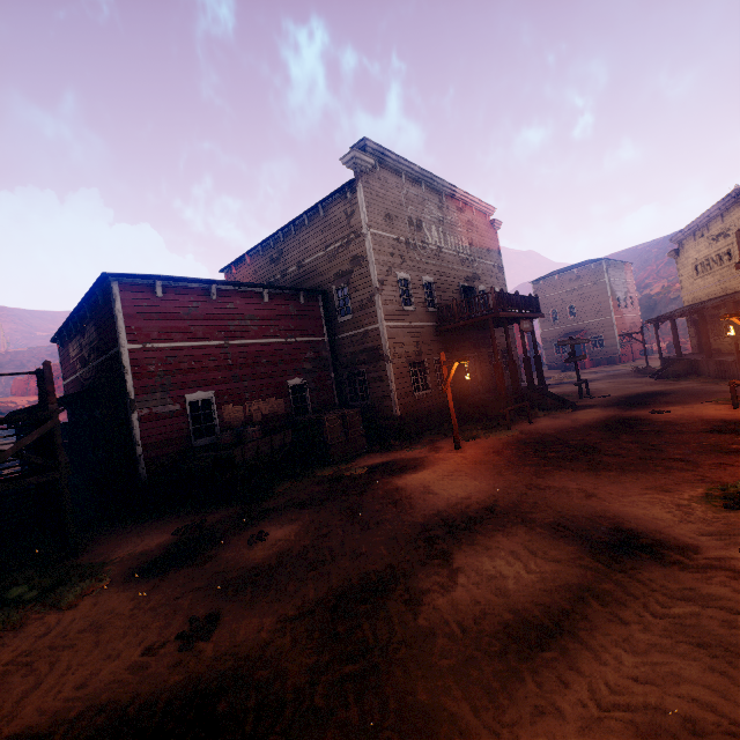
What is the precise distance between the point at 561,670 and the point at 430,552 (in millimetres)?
2695

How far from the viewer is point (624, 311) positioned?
4081 cm

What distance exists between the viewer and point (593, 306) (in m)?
40.2

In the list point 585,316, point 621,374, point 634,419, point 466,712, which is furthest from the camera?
point 585,316

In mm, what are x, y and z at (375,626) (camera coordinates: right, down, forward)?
(62, 3069, 4434)

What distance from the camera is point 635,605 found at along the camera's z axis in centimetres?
404

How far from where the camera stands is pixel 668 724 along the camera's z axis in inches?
110

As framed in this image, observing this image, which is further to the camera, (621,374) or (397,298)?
(621,374)

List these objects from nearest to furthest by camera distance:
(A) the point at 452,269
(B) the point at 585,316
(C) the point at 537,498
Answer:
1. (C) the point at 537,498
2. (A) the point at 452,269
3. (B) the point at 585,316

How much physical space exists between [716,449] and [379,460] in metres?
8.98

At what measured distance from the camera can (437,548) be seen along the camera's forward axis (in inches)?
239

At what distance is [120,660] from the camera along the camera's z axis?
456 centimetres

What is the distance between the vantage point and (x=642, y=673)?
3250 mm

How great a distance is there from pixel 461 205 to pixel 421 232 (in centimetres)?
568

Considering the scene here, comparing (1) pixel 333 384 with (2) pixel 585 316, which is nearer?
(1) pixel 333 384

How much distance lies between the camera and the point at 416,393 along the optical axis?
16266 millimetres

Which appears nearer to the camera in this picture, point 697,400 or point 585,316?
point 697,400

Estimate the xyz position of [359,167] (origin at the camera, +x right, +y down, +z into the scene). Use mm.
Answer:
(-456, -8428, 15367)

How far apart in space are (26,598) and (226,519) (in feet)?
12.3

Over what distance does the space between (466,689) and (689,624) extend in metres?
2.36

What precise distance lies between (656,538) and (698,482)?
2622mm

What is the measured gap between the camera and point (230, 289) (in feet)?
44.9

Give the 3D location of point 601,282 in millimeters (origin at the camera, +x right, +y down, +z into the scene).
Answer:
(24612, -9268, 39281)
